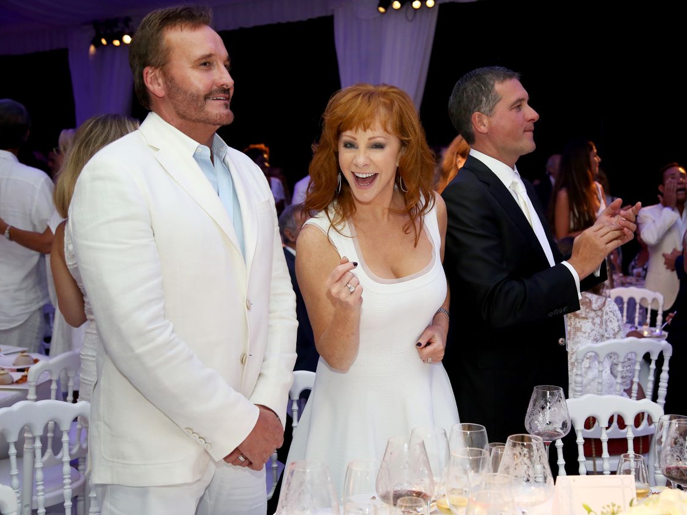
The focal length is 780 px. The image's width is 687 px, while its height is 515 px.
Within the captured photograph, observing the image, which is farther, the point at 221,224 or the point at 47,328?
the point at 47,328

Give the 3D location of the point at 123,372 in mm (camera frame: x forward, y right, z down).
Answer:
(1848, -525, 275)

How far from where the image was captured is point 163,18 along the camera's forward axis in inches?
77.6

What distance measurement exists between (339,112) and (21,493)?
1.69 meters

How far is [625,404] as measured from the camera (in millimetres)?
2592

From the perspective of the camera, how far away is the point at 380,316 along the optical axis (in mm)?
2361

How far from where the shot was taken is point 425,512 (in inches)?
57.0

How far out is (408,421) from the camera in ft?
7.89

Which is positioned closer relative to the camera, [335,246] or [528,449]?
[528,449]

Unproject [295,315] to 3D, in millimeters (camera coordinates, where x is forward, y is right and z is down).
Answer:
(2278, -141, 171)

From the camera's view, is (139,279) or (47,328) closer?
(139,279)

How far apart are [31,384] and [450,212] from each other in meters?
1.84

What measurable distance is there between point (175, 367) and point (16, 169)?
3418 millimetres

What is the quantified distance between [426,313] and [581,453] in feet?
2.23

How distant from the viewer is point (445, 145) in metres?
9.60

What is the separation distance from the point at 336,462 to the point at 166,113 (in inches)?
45.4

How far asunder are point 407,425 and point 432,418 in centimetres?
9

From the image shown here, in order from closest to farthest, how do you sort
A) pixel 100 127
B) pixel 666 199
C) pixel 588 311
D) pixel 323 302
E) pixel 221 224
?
pixel 221 224
pixel 323 302
pixel 100 127
pixel 588 311
pixel 666 199

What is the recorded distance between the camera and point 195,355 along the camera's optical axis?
1856 mm

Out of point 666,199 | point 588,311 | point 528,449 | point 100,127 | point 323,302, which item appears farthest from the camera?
point 666,199

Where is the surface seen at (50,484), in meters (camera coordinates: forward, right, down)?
(3.10, -1.17, 0.91)

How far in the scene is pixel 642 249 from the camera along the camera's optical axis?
23.0ft

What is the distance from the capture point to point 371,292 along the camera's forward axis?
2.36m
